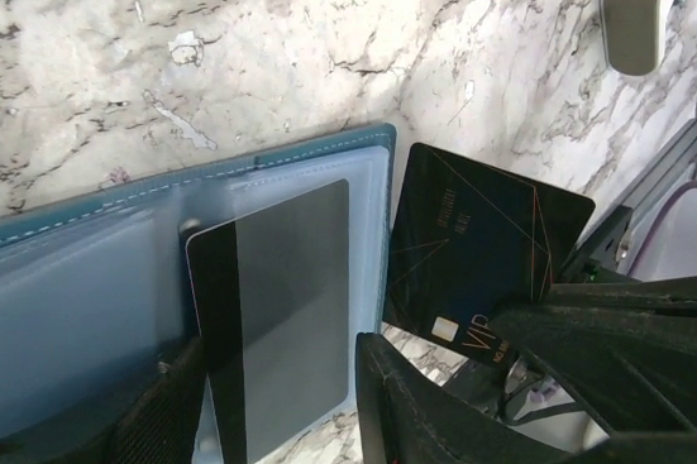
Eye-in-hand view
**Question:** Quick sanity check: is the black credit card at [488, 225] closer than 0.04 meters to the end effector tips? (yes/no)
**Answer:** no

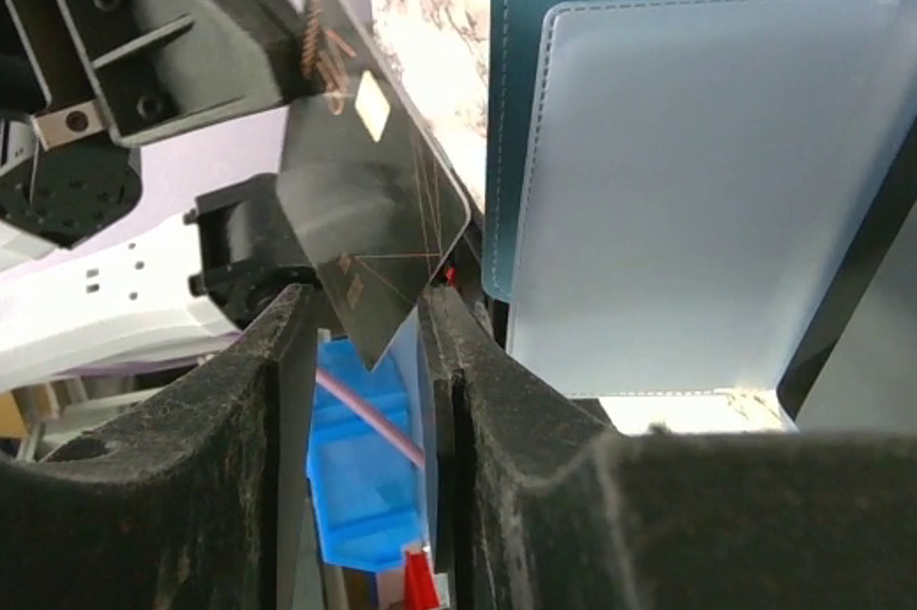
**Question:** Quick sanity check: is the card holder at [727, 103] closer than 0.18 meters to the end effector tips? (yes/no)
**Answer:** yes

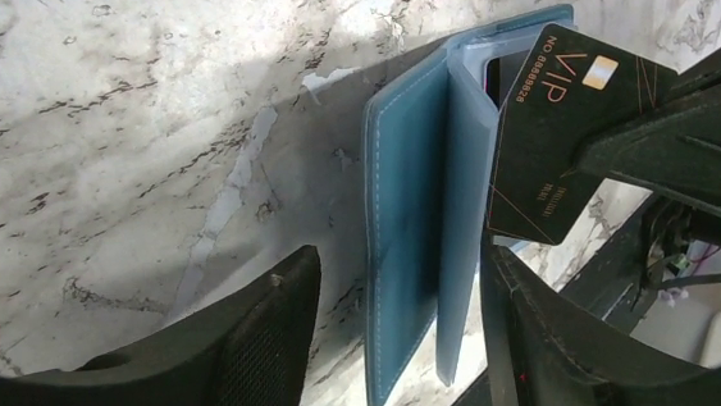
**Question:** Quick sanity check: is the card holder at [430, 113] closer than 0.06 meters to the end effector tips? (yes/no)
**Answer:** yes

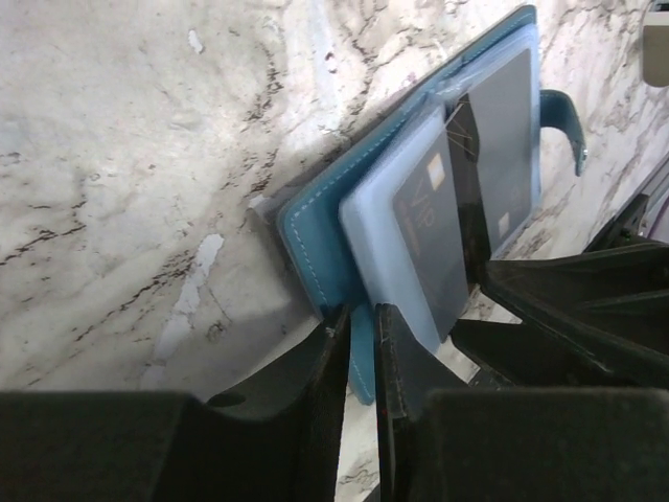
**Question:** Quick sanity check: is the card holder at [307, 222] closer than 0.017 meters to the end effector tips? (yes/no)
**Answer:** no

